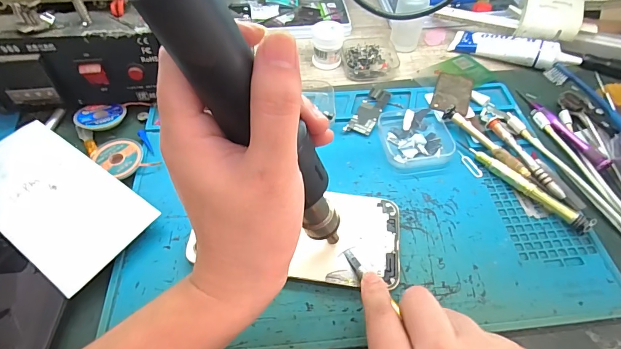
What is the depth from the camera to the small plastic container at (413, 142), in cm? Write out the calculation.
Edges: (380, 141), (454, 141)
Real size across the view ≈ 7.1 cm
Size in pixels = 454 − 380 = 74 px
Focal length ≈ 360 px
Distance from the camera = focal length × real size / size in pixels = 360 × 7.1 / 74 = 34.5 cm
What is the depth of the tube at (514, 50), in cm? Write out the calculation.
Edges: (451, 42), (583, 60)
Real size across the view ≈ 15.7 cm
Size in pixels = √((583 − 451)² + (60 − 42)²) = 133 px
Distance from the camera = focal length × real size / size in pixels = 360 × 15.7 / 133 = 42.5 cm
